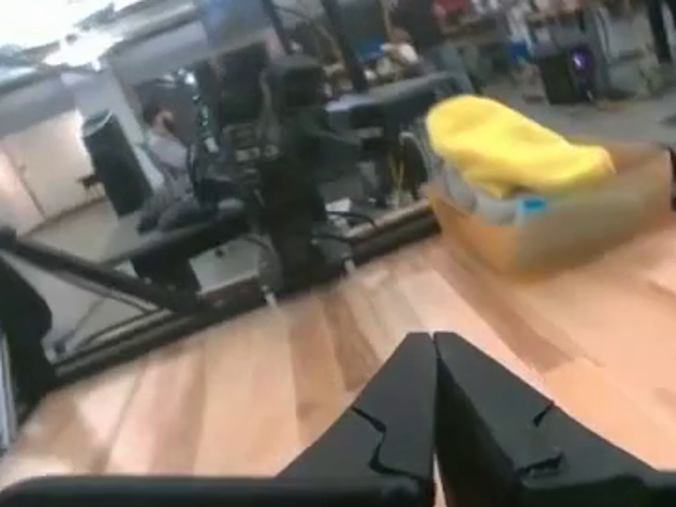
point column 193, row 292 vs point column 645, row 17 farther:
point column 645, row 17
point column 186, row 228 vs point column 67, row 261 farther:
point column 186, row 228
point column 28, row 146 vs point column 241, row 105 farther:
point column 28, row 146
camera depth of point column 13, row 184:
153.3 in
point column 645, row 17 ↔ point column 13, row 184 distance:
182.0 in
